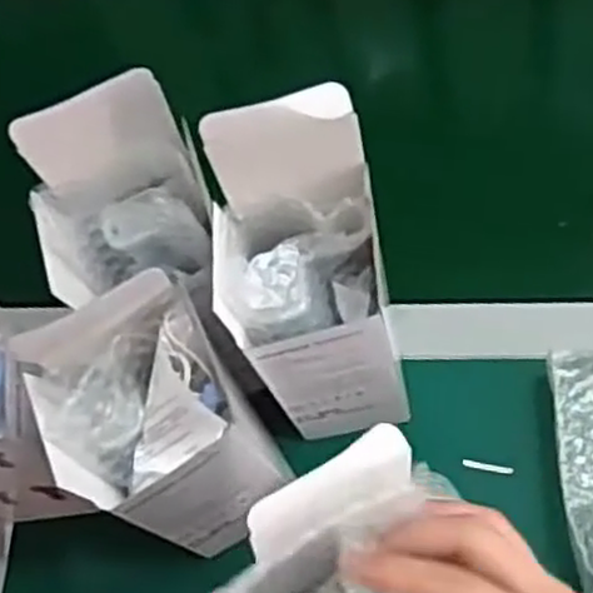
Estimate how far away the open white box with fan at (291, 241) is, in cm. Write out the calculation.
Endpoints: (267, 101), (324, 438)
Real size ~ 18.8 cm
Size in the image = sqrt((324 - 267)**2 + (438 - 101)**2) = 342 px
Focal length ~ 880 px
Distance = focal length * real size / size in the image = 880 * 18.8 / 342 = 48.4 cm
